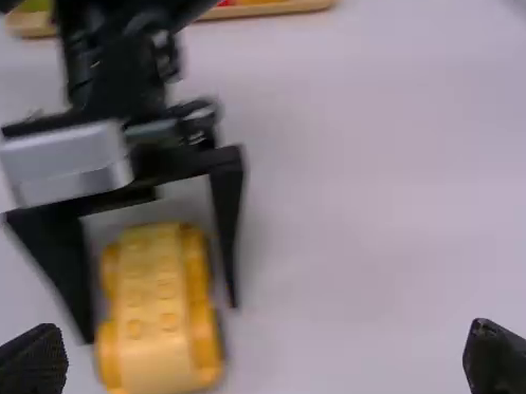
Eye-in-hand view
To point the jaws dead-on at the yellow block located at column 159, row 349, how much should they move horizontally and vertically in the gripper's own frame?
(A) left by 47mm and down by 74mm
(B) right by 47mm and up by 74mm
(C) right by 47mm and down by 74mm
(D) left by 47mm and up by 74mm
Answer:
(A) left by 47mm and down by 74mm
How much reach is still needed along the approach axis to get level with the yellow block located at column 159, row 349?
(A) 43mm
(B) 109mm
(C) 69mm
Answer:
(C) 69mm
